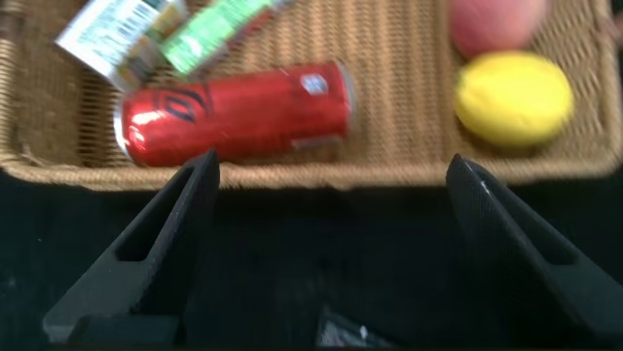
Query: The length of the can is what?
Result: 0.157 meters
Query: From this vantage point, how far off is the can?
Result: 0.211 meters
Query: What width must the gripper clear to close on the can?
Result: 0.055 meters
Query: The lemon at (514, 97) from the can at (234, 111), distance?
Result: 0.193 meters
